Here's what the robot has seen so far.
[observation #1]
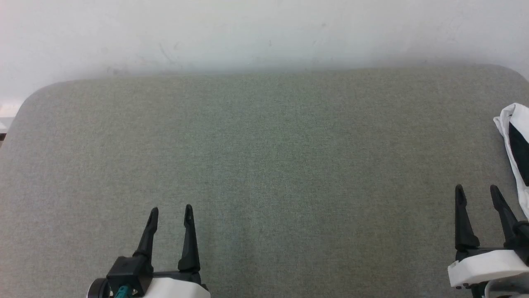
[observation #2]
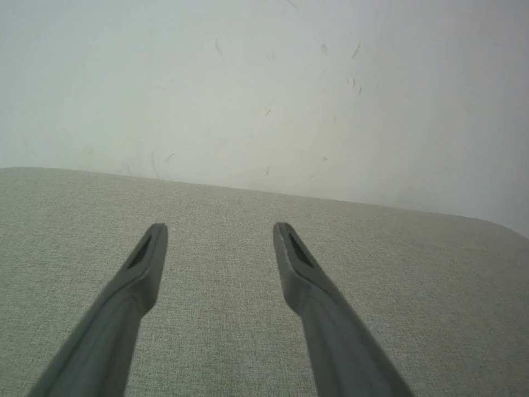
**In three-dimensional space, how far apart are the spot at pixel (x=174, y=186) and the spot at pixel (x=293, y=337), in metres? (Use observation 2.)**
Approximately 0.306 meters.

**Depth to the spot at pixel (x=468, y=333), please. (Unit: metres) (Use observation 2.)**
0.287 meters.

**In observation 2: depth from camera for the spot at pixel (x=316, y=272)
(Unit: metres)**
I'd say 0.082 meters.

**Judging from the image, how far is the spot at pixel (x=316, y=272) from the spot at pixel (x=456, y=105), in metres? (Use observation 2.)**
About 0.716 meters.

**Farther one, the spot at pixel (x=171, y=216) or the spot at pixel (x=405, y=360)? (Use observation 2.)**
The farther one is the spot at pixel (x=171, y=216).

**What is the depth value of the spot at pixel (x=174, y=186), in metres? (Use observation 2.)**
The depth is 0.446 meters.

